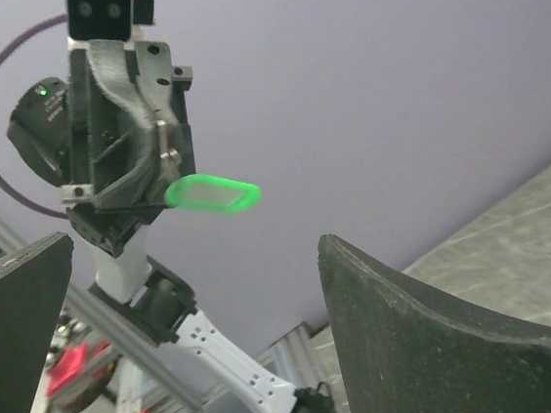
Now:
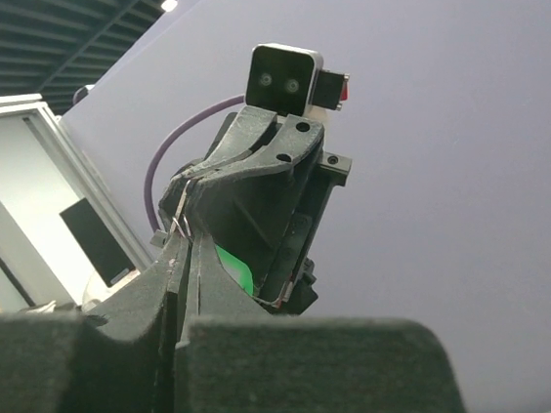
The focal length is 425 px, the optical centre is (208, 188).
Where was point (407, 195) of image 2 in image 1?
[250, 135]
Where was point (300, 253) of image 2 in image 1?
moved
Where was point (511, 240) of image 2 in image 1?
[333, 161]
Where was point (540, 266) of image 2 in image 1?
[355, 178]
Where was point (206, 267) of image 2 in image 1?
moved
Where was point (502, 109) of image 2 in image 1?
[313, 52]
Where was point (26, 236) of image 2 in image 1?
out of view
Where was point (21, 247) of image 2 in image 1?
out of view
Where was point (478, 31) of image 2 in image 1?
out of view
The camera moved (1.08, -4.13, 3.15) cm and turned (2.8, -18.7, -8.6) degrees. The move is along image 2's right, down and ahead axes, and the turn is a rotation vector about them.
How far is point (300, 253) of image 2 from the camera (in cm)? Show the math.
Same point in image 1: it moved, so can't triangulate
Depth by eye ~ 21.5 cm
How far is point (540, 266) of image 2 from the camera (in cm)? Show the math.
Same point in image 1: (355, 178)
Lens distortion: small
With the camera's turn undone = (355, 178) rotated by (-2.8, 18.7, 8.6) degrees = (535, 237)
Parallax in y = 237 - 266 = -29 px
Pixels from centre = 237 - 188 = 49 px
Depth = (focal length * move down - pixels from centre * move ahead) / parallax = (425 * (-4.13) - 49 * 3.15) / (-29) = (-1755.25 - 154.35) / (-29) = -1909.6 / (-29) = 65.8 cm
